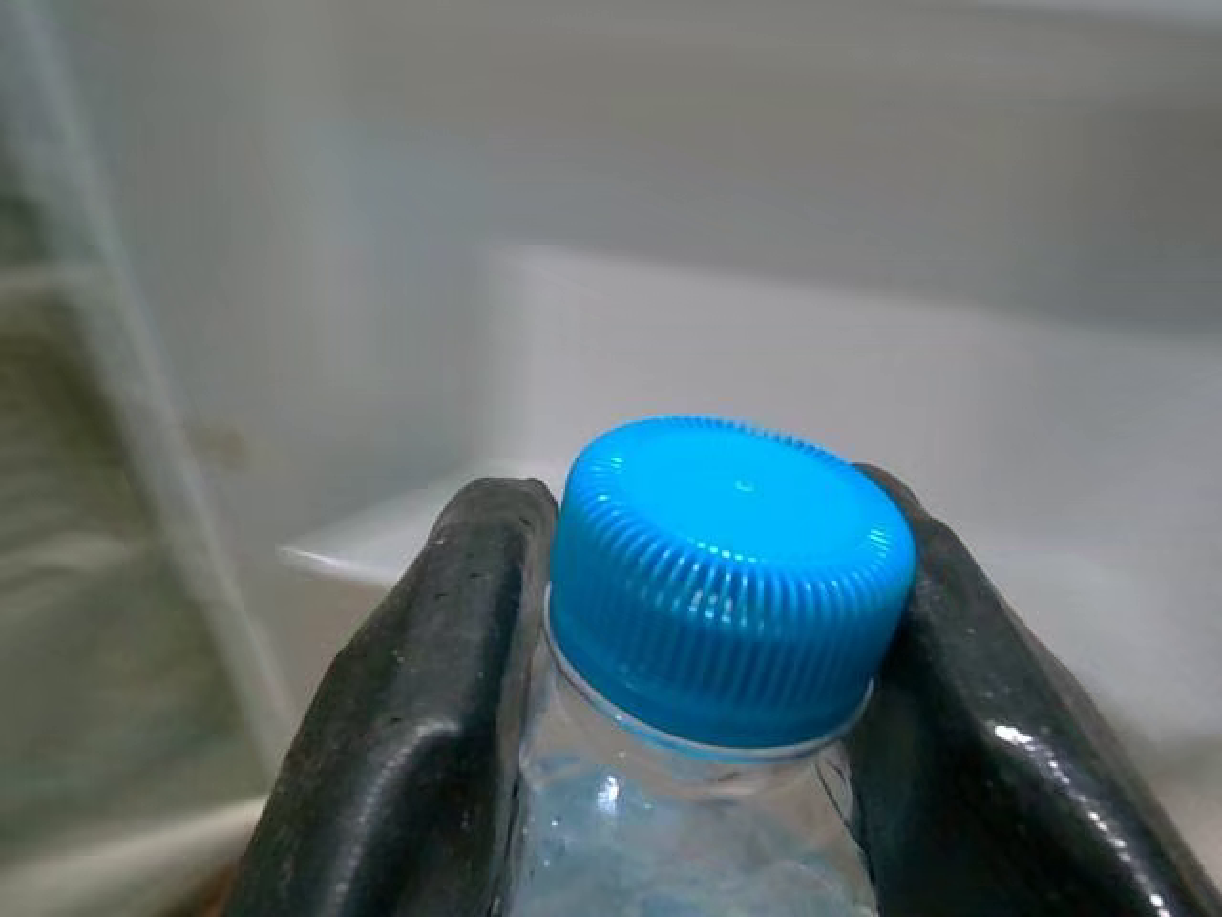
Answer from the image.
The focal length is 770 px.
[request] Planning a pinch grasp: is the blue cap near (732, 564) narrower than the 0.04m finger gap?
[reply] Yes
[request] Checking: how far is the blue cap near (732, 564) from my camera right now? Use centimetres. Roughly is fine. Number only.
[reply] 6
